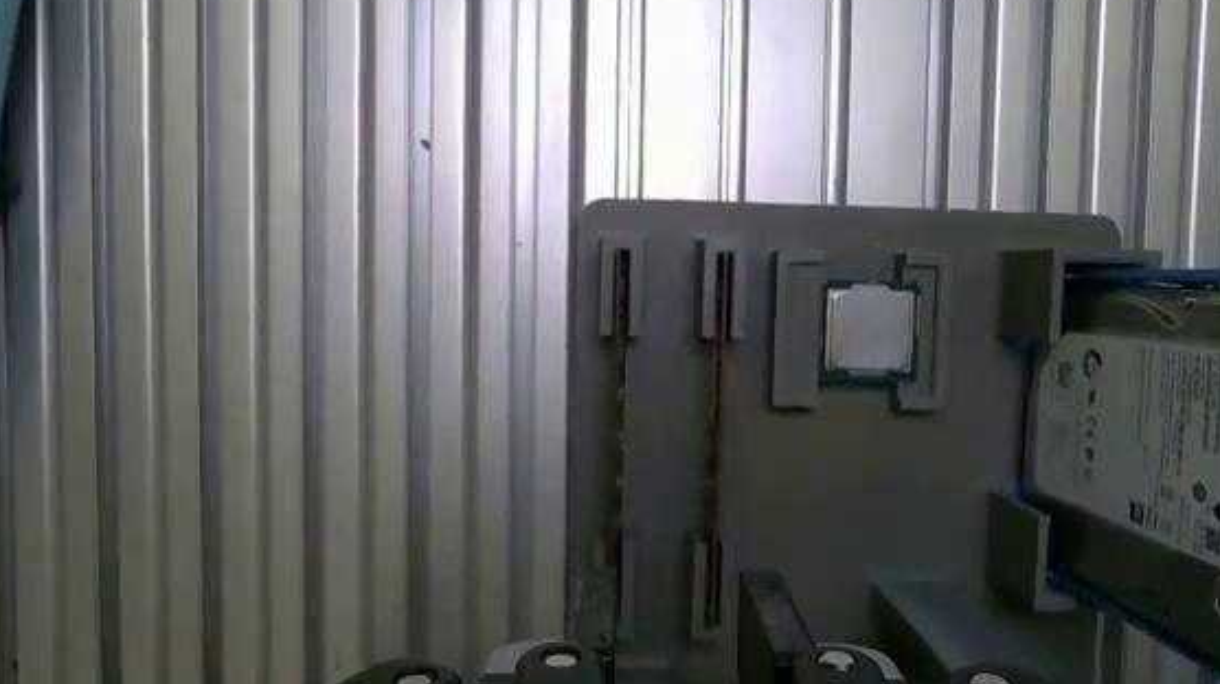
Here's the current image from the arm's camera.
If this image were displayed normally, would the square silver processor chip at pixel (872, 325) show up on the right or left half?
[A] left [B] right
-> [B]
In the camera's image, would moving the square silver processor chip at pixel (872, 325) straight to the left head it toward the ram?
[A] no [B] yes
-> [B]
